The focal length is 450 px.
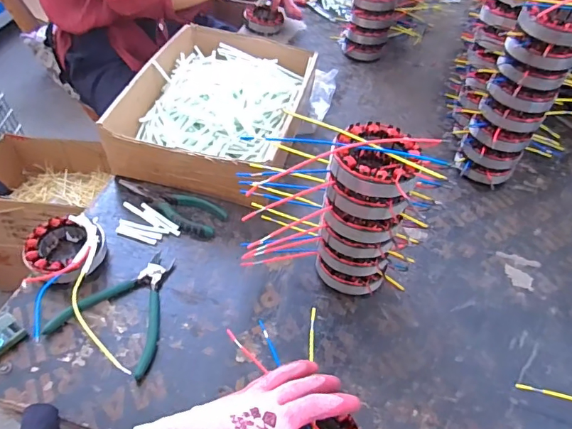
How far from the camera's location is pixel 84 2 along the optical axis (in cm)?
95.8

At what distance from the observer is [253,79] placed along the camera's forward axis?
0.74 m

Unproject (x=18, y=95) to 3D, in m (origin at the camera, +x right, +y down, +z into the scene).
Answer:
(-1.105, -0.491, 1.853)

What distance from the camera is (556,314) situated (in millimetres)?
548

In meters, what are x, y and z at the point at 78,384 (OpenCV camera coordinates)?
(-0.208, 0.170, 0.450)

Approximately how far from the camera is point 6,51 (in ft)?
5.94

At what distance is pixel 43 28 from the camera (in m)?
1.07

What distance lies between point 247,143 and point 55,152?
0.69 meters

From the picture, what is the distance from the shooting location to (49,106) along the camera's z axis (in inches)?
72.66

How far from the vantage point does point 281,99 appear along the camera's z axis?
0.71 meters

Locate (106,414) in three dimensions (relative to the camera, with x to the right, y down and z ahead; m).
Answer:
(-0.173, 0.193, 0.433)

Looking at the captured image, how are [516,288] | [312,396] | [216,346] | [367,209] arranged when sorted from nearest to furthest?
[312,396] → [367,209] → [216,346] → [516,288]

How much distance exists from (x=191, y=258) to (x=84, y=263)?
0.404 ft

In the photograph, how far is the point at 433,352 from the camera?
19.81 inches

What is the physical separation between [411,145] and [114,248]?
37.7 cm

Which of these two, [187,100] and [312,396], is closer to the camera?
[312,396]

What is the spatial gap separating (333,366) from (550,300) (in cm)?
29.7

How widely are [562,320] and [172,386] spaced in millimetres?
457

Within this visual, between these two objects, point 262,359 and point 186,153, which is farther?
point 186,153

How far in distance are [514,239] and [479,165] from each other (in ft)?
0.41

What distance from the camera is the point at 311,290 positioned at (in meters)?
0.55

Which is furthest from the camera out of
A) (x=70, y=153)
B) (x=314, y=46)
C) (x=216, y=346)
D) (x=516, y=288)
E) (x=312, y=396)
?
(x=70, y=153)

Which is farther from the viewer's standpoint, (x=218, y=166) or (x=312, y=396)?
(x=218, y=166)
